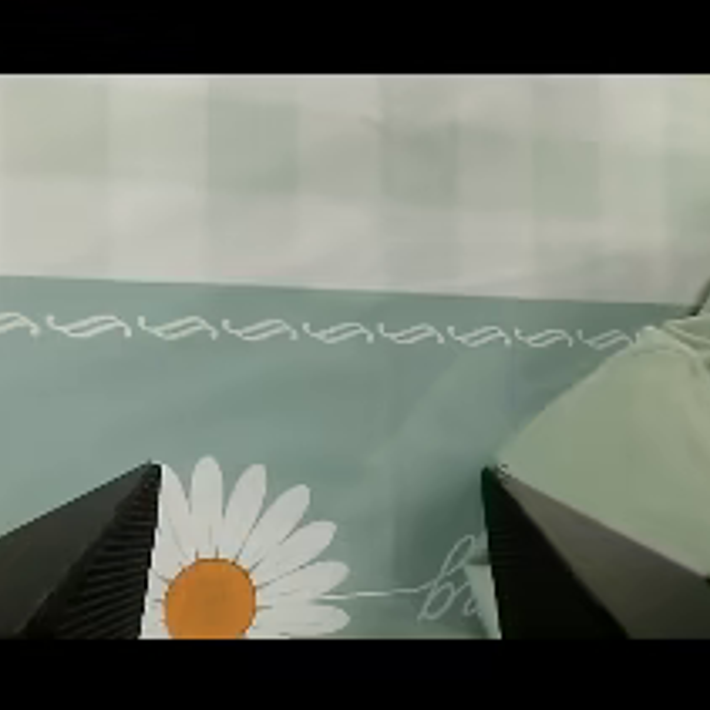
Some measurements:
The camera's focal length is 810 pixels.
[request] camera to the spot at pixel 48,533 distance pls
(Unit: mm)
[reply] Around 92 millimeters
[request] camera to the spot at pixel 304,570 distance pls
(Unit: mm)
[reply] Around 337 millimeters
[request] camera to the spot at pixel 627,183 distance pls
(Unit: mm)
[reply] Around 407 millimeters
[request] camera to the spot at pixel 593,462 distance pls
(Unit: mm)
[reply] Around 391 millimeters
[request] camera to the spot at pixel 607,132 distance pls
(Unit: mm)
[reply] Around 405 millimeters
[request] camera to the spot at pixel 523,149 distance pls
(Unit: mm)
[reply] Around 387 millimeters
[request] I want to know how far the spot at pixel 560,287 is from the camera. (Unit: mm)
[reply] Around 390 millimeters
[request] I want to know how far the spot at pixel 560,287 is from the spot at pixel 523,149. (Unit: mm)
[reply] Around 68 millimeters
